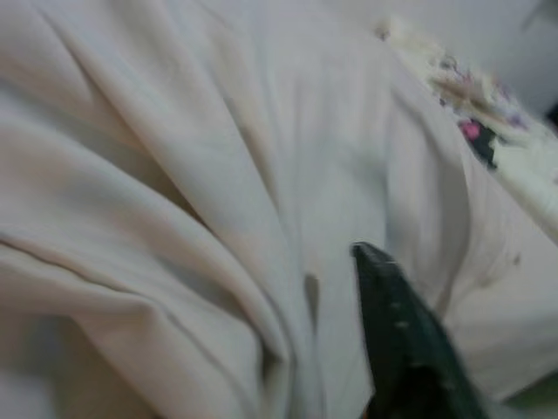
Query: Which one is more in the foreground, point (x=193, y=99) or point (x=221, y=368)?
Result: point (x=221, y=368)
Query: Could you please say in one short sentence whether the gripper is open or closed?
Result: I can't tell for sure, as only one dark part that may be a gripper finger is clearly in view.
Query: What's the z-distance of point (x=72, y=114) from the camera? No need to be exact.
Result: 8 cm
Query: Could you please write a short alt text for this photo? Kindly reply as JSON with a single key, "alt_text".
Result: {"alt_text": "Blurry close-up of draped, pale fabric with a dark object at the lower edge and a floral-patterned cloth in the background."}
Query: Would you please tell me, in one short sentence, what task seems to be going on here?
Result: It looks like some cloth is being handled, though the exact task isn't clear.
